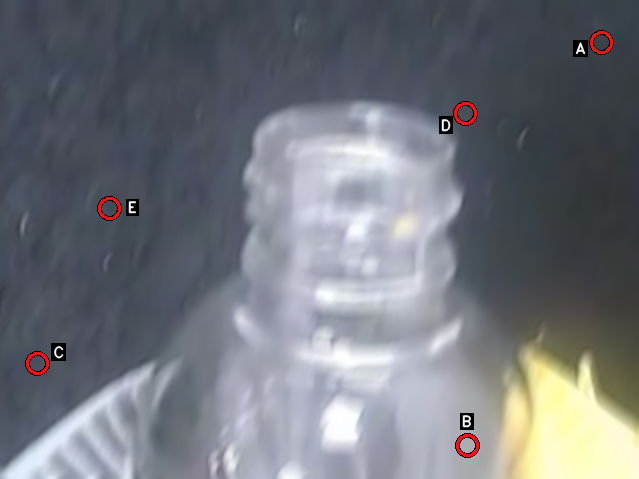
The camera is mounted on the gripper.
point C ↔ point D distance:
83 mm
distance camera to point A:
165 mm
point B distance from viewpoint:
100 mm
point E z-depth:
163 mm
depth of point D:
165 mm
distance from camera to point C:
167 mm
